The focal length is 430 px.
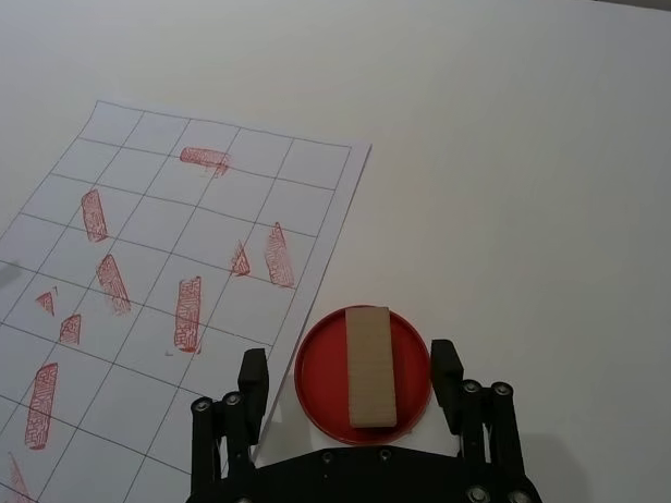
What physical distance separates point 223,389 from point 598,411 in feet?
0.578

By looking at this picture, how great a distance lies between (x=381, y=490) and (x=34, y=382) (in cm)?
21.0

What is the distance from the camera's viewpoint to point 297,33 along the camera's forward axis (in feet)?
1.032

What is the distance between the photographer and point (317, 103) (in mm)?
285

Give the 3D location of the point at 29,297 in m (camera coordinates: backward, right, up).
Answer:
(-0.247, -0.177, -0.027)

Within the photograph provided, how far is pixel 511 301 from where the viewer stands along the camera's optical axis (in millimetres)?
218

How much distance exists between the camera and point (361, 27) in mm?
308

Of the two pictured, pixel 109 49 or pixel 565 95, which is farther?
pixel 109 49

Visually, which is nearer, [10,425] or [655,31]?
[10,425]

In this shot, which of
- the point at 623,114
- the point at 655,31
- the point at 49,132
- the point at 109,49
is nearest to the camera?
the point at 623,114

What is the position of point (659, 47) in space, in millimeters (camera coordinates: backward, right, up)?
(-267, 205, 129)

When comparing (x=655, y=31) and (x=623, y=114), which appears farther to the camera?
(x=655, y=31)

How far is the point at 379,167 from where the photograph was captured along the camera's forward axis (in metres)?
0.259

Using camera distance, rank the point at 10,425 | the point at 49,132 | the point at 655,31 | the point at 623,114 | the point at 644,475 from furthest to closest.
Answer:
the point at 49,132 → the point at 655,31 → the point at 623,114 → the point at 10,425 → the point at 644,475

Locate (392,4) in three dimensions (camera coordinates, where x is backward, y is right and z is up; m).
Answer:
(-0.314, 0.042, 0.183)

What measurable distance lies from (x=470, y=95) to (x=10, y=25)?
0.377 meters

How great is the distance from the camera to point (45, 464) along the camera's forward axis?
0.678 ft

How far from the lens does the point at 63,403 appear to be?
218 mm

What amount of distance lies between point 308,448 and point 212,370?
6.2cm

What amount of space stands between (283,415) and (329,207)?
0.116 metres

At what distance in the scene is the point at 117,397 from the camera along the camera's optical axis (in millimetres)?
217

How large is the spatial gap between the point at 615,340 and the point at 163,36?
36.4 cm

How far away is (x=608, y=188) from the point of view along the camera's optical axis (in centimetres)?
23.6
